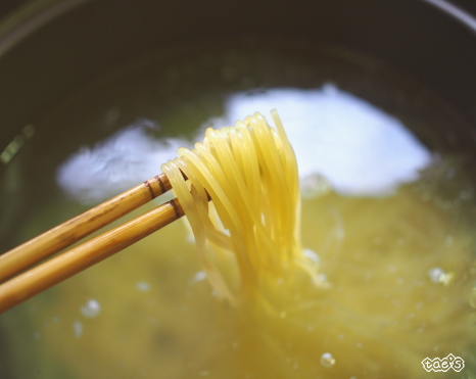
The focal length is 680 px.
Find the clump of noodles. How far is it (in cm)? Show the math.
Position in the image: (243, 206)
Edge pixels: (229, 127), (259, 296)
Apparent size = √((259 − 229)² + (296 − 127)²) = 172 px
Physical size ≈ 6.5 cm
Depth = focal length × physical size ÷ apparent size = 680 × 6.5 ÷ 172 = 25.7 cm
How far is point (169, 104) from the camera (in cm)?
35.1
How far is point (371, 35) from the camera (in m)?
0.348
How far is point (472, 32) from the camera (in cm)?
31.2
